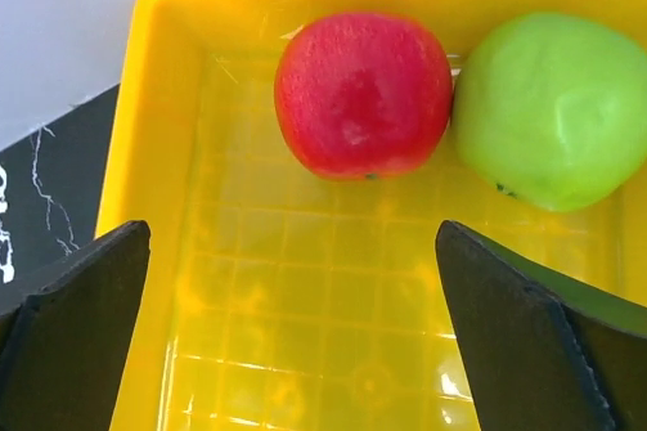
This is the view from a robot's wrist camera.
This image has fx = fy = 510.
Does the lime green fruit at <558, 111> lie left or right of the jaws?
right

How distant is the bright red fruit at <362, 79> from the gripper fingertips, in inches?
approx. 3 in

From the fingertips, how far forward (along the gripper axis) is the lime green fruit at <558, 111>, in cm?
approx. 5 cm

